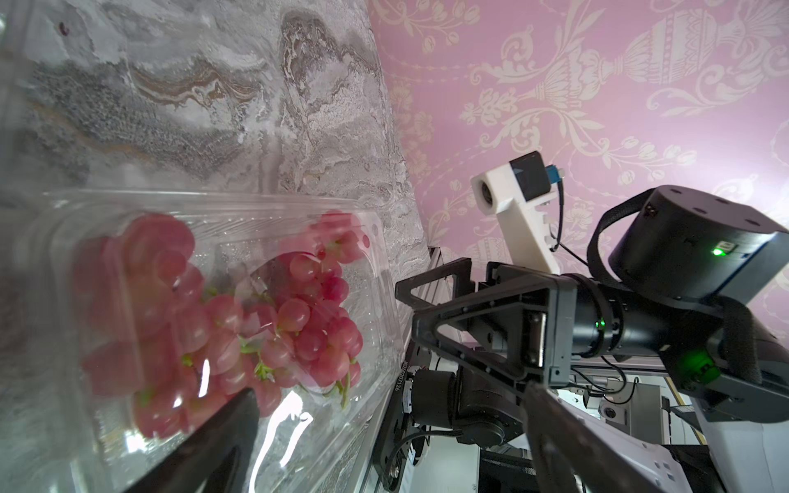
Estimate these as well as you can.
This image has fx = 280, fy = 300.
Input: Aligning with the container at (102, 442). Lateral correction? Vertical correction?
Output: Left: 0.122 meters, then down: 0.036 meters.
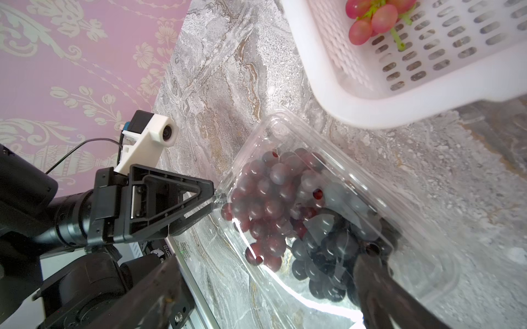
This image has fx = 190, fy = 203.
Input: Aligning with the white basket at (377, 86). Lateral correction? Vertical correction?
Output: Right: 0.109 meters, then up: 0.069 meters.
